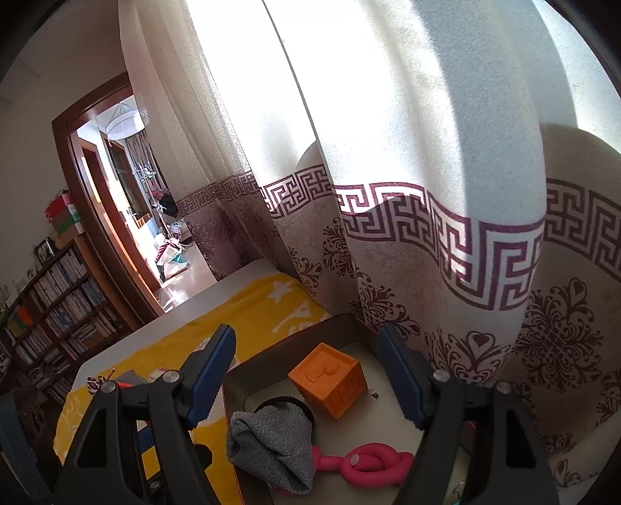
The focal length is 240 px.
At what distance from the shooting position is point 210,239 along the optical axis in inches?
26.15

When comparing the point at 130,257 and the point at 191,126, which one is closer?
the point at 191,126

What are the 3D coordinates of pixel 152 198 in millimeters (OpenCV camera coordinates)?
(-2844, -1237, 3639)

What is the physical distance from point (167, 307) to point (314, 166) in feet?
8.324

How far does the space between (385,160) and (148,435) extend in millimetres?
302

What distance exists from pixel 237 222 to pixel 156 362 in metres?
0.411

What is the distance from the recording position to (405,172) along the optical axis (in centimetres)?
14.0

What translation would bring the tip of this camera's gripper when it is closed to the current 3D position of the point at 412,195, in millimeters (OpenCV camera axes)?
(72, -84, 17)

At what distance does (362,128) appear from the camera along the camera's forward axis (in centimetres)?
13.9

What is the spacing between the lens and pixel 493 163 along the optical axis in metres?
0.062

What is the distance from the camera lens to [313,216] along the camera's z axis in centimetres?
34.8

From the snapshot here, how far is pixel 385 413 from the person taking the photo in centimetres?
19.9

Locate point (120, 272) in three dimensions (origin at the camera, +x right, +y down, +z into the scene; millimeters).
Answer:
(-1415, 54, 1414)

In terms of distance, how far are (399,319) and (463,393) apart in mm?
171

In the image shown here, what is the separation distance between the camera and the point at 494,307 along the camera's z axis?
93 mm

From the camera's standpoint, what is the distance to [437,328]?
16.0 centimetres

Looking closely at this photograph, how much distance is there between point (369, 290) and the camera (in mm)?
229

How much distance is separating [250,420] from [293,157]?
0.310 m

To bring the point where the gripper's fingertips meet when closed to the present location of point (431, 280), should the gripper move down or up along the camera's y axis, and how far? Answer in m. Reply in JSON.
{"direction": "up", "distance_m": 0.025}

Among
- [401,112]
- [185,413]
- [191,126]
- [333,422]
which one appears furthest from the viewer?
[191,126]

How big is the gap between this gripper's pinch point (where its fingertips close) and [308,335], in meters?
0.156

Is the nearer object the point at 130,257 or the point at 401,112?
the point at 401,112

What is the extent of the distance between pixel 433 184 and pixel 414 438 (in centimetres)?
21.6

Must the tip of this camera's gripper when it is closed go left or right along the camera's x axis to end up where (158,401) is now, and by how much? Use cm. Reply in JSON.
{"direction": "left", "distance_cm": 4.9}

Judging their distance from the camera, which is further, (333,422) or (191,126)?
(191,126)

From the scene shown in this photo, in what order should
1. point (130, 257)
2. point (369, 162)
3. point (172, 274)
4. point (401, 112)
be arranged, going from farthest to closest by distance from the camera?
1. point (172, 274)
2. point (130, 257)
3. point (369, 162)
4. point (401, 112)

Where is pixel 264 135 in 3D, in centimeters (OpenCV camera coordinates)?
(-5.4, -16.9, 27.5)
